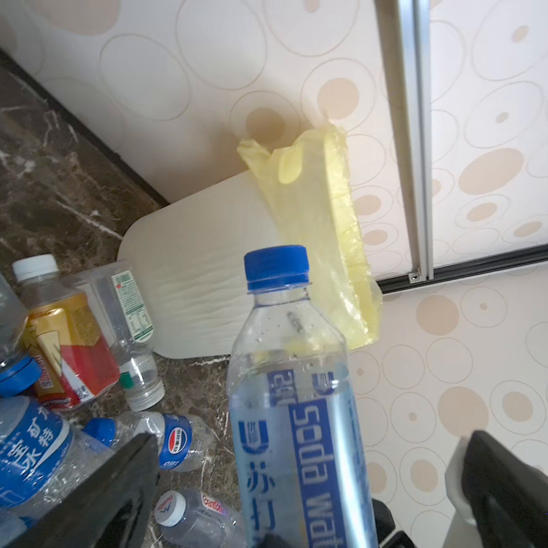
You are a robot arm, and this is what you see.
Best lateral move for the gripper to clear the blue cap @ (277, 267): right.
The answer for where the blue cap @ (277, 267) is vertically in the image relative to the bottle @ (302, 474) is up.
